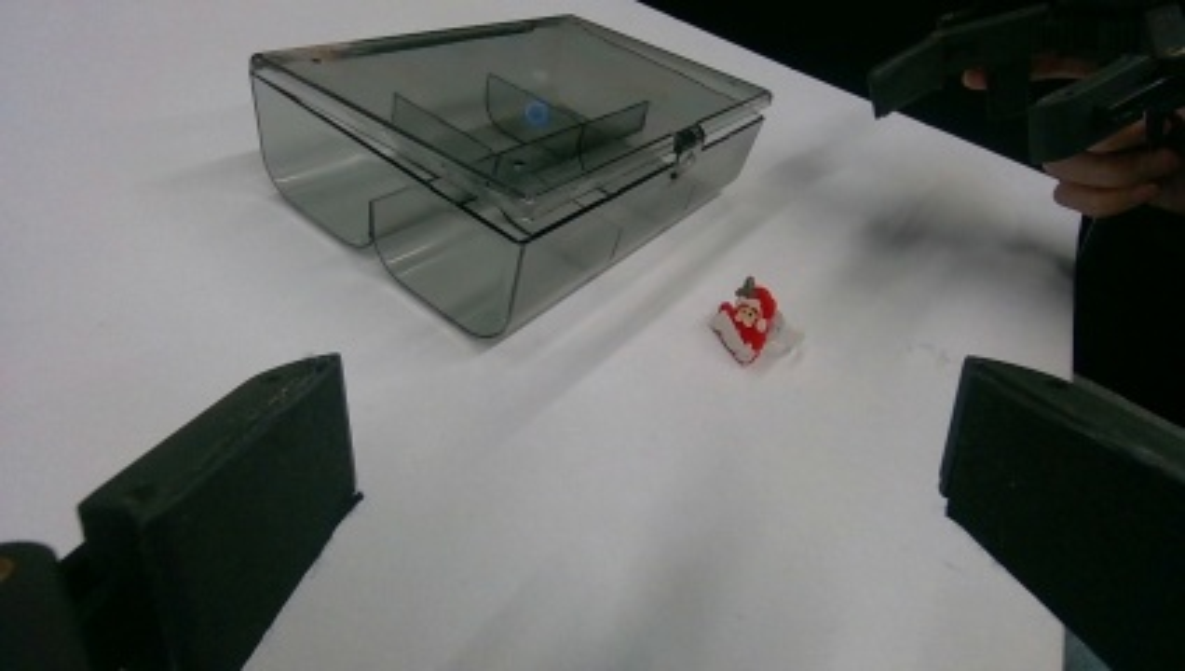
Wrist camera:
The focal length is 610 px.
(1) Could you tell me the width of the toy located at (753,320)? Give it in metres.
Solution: 0.024m
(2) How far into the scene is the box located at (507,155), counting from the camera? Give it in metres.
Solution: 0.242m
